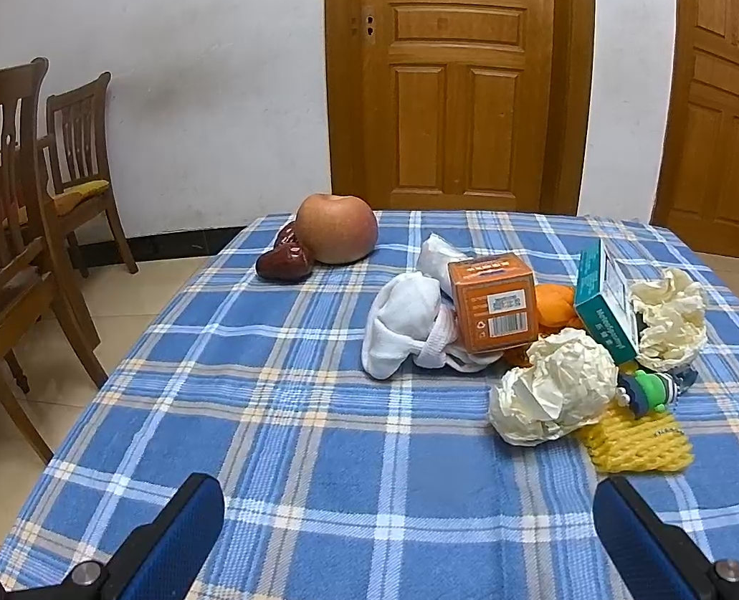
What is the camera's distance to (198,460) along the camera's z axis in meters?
0.214

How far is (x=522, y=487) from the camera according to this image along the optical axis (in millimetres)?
186

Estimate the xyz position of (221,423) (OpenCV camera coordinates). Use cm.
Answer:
(-8.7, 6.9, 23.8)

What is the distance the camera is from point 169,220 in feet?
5.938

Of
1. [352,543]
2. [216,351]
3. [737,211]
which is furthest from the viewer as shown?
[737,211]

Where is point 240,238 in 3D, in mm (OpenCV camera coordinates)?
(-149, -73, 493)

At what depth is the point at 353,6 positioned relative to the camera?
1449 mm

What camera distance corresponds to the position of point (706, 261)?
170.2 cm

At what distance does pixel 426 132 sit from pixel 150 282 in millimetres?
1318

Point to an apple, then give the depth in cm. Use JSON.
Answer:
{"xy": [337, 229], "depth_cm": 38.1}

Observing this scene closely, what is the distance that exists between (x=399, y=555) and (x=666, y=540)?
12.4cm

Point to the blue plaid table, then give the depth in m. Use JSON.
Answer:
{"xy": [345, 487], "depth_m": 0.195}

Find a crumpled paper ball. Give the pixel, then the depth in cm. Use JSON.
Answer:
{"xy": [550, 388], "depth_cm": 18.7}

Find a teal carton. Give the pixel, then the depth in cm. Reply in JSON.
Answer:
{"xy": [605, 300], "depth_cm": 21.6}

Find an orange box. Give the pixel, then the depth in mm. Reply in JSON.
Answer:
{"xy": [494, 305], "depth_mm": 232}

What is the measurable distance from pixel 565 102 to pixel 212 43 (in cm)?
135.0

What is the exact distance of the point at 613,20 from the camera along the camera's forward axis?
1.195m

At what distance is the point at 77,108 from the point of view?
1454mm

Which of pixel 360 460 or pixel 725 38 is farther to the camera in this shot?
pixel 725 38

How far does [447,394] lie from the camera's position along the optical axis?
0.812 feet

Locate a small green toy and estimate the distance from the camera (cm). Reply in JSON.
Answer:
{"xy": [649, 392], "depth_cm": 19.8}

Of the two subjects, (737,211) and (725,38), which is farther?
(737,211)

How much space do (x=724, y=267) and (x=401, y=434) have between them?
2237 millimetres
